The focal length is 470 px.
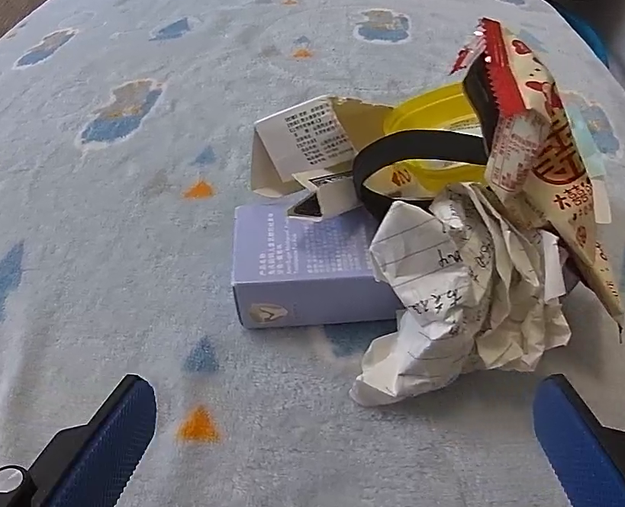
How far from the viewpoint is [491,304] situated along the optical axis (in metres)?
0.155

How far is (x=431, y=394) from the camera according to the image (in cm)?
17.5

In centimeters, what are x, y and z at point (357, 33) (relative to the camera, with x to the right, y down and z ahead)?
(3.7, -19.5, 38.3)

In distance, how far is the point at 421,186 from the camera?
187 millimetres

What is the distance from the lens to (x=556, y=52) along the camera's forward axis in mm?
383

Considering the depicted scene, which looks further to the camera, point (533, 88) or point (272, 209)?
point (272, 209)

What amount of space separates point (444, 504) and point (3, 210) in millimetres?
284

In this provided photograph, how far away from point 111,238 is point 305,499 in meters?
0.161

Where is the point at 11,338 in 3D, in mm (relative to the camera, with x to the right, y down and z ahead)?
(-145, 39, 189)

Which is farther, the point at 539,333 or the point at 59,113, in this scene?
the point at 59,113

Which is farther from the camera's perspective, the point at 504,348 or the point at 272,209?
the point at 272,209

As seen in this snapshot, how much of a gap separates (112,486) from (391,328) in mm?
135

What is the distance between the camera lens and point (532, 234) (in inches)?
5.81

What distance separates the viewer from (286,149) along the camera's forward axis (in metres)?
0.187

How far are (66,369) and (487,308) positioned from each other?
172 mm

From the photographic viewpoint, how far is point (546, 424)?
98 millimetres

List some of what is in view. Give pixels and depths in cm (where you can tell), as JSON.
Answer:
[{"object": "pale blue fleece blanket", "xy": [37, 215], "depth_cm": 24.2}, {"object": "yellow lid", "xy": [430, 116], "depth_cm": 23.2}, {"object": "torn carton", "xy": [304, 142], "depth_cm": 18.0}, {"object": "red-and-cream snack wrapper", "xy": [549, 154]}, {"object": "lilac box", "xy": [304, 268], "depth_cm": 17.5}]

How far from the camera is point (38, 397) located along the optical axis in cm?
17.1
